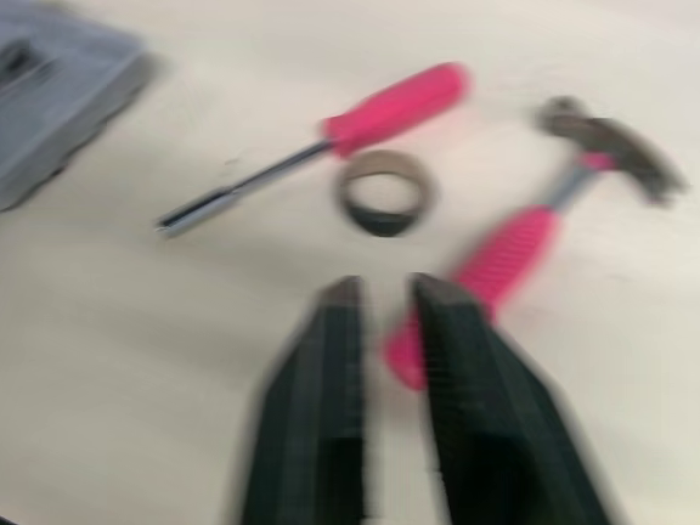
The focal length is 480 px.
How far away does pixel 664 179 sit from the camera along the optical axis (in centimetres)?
22.6

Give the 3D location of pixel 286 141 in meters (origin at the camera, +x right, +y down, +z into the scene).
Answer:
(-0.031, -0.059, 0.231)

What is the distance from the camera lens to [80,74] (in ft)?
0.779

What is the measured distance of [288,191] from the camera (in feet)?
0.705

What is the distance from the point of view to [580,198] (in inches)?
8.69

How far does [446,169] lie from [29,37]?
228 mm

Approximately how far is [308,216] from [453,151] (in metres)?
0.082

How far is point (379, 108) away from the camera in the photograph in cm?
23.0

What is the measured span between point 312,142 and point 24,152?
12.4 cm

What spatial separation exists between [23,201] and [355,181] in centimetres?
14.4

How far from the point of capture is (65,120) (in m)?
0.207

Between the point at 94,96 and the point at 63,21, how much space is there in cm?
6.8

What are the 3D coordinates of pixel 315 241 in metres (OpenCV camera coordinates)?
(-0.015, -0.009, 0.201)

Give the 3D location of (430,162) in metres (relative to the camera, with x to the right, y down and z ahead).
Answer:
(0.038, -0.048, 0.230)

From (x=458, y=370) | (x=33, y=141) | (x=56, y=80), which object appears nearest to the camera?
(x=458, y=370)

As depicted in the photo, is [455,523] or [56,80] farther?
[56,80]

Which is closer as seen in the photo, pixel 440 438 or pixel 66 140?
pixel 440 438

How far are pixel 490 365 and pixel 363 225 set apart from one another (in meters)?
0.142

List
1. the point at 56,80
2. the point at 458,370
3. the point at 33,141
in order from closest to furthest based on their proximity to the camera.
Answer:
the point at 458,370, the point at 33,141, the point at 56,80

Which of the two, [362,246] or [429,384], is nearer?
[429,384]

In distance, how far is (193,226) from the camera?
0.201 meters

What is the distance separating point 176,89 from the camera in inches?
9.73

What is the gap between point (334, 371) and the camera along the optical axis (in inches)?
2.65
